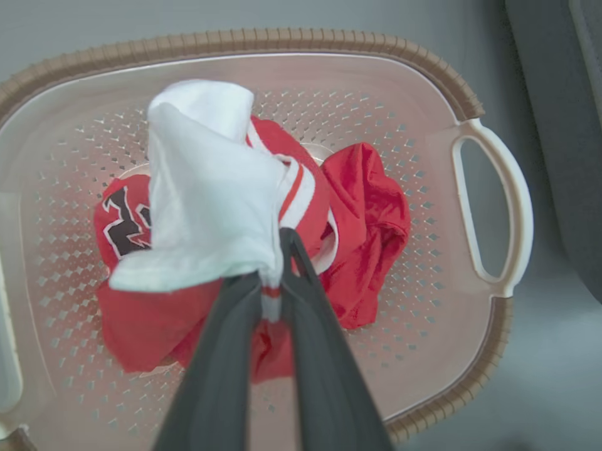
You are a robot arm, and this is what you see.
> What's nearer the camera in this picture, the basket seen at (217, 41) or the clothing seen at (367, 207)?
basket
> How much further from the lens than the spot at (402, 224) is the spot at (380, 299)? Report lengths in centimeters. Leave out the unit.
4.1
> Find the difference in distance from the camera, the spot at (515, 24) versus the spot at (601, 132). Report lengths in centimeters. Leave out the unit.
8.1
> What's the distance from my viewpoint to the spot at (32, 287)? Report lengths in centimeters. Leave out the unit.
15.8
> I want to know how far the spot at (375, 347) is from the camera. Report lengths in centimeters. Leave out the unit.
24.9
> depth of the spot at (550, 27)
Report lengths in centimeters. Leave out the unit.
32.2
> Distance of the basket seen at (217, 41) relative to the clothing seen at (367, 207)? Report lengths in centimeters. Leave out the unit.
15.9
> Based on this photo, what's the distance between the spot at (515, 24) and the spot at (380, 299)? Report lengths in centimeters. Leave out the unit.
38.1
